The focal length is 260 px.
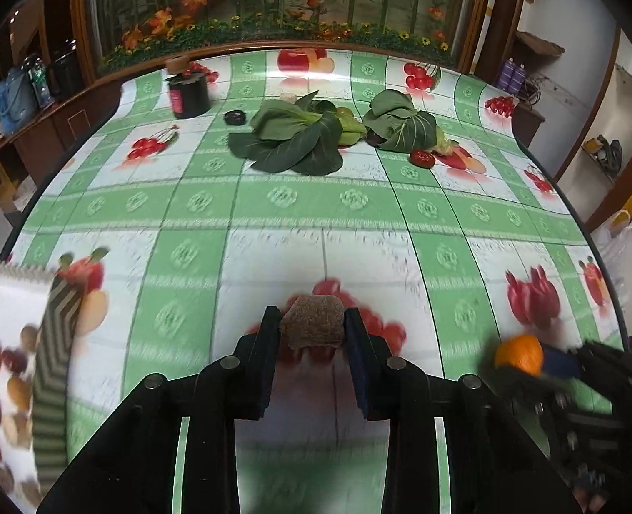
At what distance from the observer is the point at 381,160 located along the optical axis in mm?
249

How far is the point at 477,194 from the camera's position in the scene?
9.40 inches

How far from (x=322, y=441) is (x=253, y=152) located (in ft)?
0.785

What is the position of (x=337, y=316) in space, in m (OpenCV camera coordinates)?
(0.009, 0.026, 0.112)

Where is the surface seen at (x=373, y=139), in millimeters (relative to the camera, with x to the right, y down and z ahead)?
(64, -128, 256)

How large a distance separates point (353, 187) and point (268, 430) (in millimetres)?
193

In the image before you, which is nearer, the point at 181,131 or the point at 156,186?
the point at 156,186

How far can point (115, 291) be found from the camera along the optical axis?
0.462ft

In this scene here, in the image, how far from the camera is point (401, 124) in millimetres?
245

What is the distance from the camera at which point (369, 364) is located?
79 millimetres

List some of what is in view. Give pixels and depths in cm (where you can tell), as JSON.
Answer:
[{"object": "dark plum-like fruit", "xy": [235, 118], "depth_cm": 26.2}, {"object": "dark jar", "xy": [188, 95], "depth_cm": 25.7}, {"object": "small red fruit", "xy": [423, 158], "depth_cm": 24.3}, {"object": "patterned box", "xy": [10, 357]}, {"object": "fruit-print tablecloth", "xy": [314, 216], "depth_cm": 19.3}, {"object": "brown fuzzy kiwi", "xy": [313, 324], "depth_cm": 10.7}]

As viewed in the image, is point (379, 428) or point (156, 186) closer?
point (379, 428)

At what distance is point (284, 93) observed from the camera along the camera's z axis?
0.314 meters

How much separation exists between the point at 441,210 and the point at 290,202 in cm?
13.7

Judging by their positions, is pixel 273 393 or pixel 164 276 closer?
pixel 273 393

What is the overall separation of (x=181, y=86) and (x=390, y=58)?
0.321m

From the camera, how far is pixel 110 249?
15.9 centimetres

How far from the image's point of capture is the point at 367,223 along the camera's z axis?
194 millimetres
